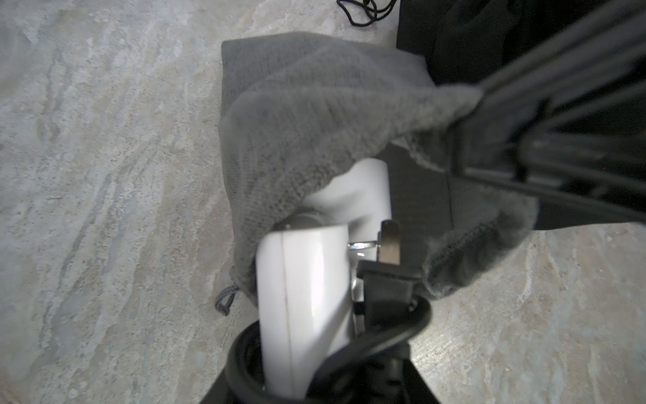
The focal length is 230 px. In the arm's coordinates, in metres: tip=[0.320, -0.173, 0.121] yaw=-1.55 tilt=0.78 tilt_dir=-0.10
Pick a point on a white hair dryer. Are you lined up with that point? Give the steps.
White hair dryer: at (304, 290)
Going straight down, the gripper lands at: (318, 333)
Offset right in the image: about -0.008 m
Offset up in the image: about 0.017 m
Image right, in the arm's axes = (cos(yaw), sin(yaw)) = (cos(-1.55), sin(-1.55)) = (0.021, -1.000)
Image up, in the arm's axes = (-sin(yaw), cos(yaw)) = (1.000, 0.021)
Move = offset right * image right + offset up * image up = -0.008 * (0.021, -1.000) + 0.017 * (1.000, 0.021) = (0.017, 0.008) m
Target = tip + move = (0.320, -0.173) + (0.017, 0.008) = (0.337, -0.165) m
Distance to move = sqrt(0.017^2 + 0.008^2) = 0.019 m
Lined up (within 0.02 m)? 0.019 < 0.02, so yes
